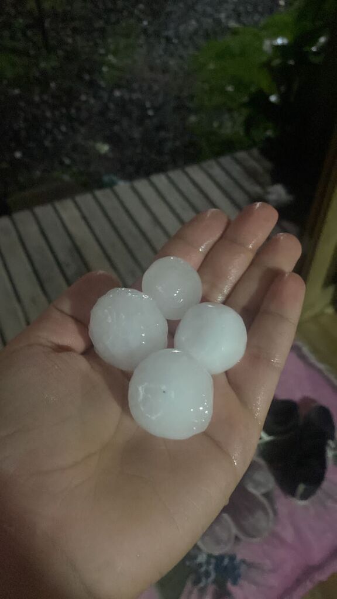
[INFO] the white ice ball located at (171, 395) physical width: 3.5 centimetres
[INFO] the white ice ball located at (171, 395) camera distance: 30.2 centimetres
